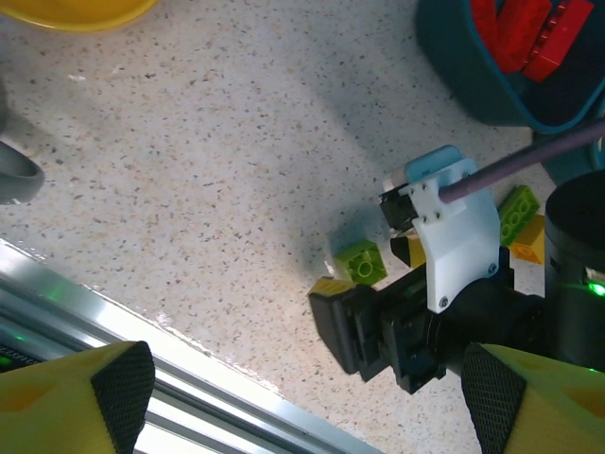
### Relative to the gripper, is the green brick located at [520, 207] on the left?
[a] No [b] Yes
a

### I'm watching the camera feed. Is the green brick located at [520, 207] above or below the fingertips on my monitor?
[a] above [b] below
a

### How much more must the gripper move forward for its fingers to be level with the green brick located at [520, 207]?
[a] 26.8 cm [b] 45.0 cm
a

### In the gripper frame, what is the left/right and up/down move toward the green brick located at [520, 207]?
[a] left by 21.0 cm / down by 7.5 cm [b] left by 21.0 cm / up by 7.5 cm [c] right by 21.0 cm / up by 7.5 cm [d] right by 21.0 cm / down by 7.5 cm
d

